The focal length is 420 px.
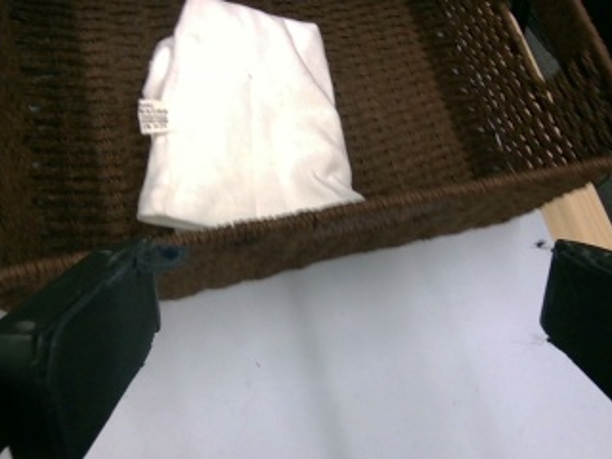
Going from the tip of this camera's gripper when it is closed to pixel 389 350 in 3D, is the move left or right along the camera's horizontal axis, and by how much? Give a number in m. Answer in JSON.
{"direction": "right", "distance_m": 0.049}

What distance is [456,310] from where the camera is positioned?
12.54 inches

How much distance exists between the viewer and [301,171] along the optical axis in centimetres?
28.3

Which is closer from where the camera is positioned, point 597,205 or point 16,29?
point 16,29

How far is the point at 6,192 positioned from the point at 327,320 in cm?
21.1

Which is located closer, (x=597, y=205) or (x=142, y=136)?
(x=142, y=136)

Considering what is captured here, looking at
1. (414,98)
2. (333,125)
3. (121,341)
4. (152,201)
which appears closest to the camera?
(121,341)

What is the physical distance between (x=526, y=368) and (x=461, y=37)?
0.292 m

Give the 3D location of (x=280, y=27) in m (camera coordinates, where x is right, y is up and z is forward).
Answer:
(-0.020, 0.157, 0.323)

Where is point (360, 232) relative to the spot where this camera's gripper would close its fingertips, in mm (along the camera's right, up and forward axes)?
(21, 5, 134)

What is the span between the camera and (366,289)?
0.309m

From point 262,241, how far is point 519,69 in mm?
271

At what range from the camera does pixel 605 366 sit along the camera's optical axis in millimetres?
77

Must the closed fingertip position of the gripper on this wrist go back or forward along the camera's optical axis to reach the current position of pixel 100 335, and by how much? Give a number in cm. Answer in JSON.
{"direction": "back", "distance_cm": 4.3}

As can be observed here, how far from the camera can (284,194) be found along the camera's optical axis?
0.276m

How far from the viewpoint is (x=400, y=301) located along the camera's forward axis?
12.28 inches

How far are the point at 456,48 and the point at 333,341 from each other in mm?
290

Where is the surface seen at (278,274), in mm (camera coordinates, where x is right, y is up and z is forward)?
(-20, -32, 299)

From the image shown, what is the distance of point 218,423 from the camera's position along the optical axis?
0.861ft

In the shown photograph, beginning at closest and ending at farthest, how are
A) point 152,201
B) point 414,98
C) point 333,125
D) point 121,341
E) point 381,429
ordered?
point 121,341 < point 152,201 < point 381,429 < point 333,125 < point 414,98

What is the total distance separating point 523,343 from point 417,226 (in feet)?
0.464

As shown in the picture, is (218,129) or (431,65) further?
(431,65)

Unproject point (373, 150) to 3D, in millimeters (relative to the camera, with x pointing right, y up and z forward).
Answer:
(57, 67, 348)

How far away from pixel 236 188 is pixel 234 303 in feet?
0.260

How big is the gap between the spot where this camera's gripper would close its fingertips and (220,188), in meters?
0.171

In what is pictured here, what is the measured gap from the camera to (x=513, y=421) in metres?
0.300

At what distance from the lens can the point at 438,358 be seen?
0.304 metres
